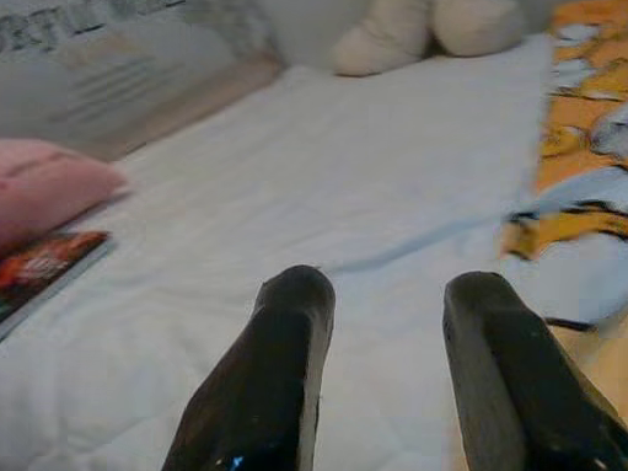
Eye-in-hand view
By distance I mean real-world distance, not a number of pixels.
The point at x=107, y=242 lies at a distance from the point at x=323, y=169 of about 0.291 metres.
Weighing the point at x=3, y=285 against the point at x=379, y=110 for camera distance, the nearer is the point at x=3, y=285.
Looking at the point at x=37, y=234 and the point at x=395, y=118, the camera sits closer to the point at x=37, y=234.
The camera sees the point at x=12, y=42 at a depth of 0.909 metres.
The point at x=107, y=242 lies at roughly 0.630 metres from the camera.
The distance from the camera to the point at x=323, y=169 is 0.687 metres.
